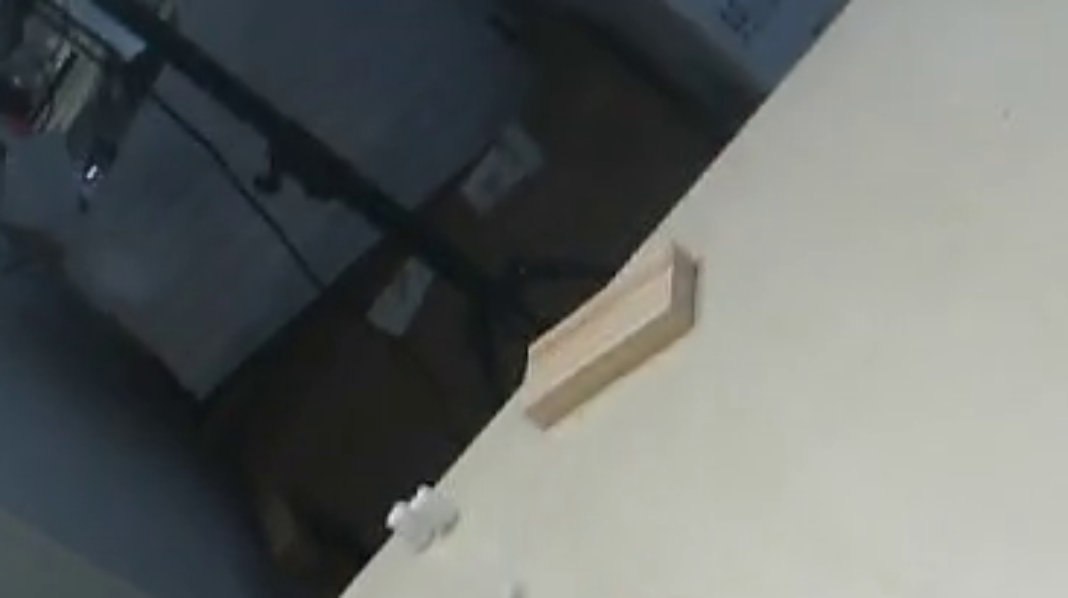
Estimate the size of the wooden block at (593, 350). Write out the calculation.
True size ~ 11.3 cm
Opposite edges: (525, 406), (695, 269)
Apparent size = sqrt((695 - 525)**2 + (406 - 269)**2) = 218 px
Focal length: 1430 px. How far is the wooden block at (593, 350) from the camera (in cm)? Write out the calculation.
Depth = focal length * true size / apparent size = 1430 * 11.3 / 218 = 74.1 cm
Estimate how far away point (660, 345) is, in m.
0.725
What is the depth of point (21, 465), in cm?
160.1
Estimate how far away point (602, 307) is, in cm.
76.4
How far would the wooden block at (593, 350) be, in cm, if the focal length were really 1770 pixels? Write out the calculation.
Depth = focal length * true size / apparent size = 1770 * 11.3 / 218 = 91.7 cm
